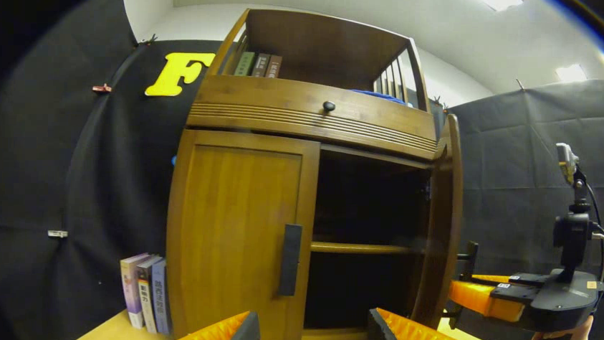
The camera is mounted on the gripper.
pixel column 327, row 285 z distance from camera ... 742 mm
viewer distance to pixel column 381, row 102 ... 512 mm
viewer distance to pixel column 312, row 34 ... 718 mm
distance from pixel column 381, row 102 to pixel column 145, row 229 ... 952 mm
